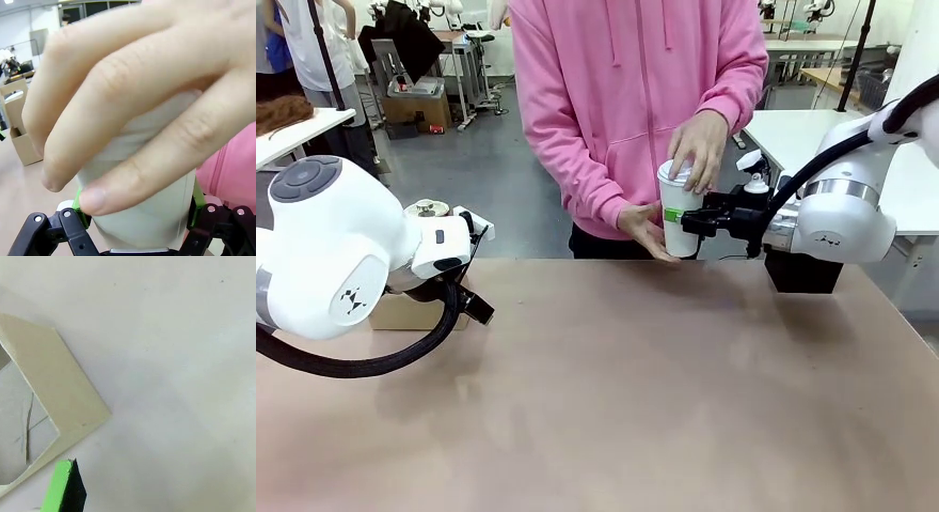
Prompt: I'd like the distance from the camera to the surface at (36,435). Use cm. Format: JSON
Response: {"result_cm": 26.3}

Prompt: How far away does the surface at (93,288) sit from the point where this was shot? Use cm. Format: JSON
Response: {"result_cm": 25.5}

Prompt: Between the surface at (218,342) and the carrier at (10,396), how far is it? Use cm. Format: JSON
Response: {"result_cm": 17.0}

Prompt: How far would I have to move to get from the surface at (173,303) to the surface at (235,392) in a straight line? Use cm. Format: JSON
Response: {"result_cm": 7.8}

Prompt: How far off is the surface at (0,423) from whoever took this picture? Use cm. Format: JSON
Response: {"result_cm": 27.2}

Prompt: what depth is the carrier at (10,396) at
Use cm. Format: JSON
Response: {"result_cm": 27.0}

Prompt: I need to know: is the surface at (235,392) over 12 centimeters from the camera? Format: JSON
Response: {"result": true}

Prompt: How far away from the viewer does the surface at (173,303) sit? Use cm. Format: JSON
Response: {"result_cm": 23.9}

